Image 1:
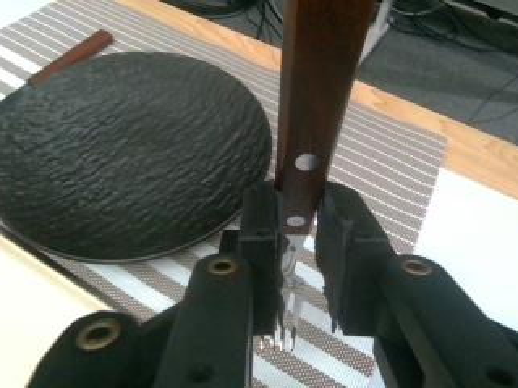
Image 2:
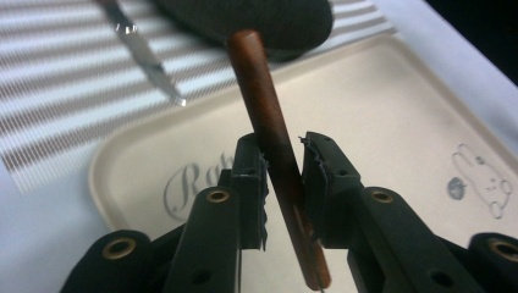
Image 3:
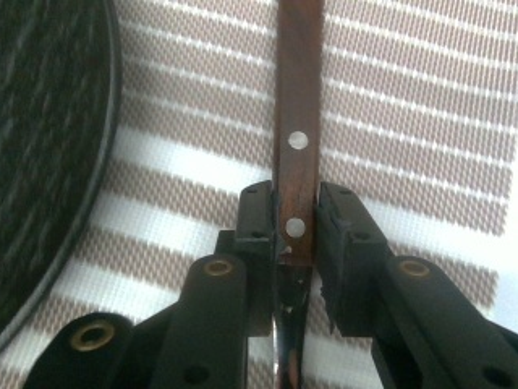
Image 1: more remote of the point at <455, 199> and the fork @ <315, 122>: the point at <455, 199>
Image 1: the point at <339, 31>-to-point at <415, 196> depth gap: 23.5 cm
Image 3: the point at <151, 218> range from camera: 11.1 cm
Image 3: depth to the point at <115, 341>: 5.6 cm
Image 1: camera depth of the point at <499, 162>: 34.6 cm
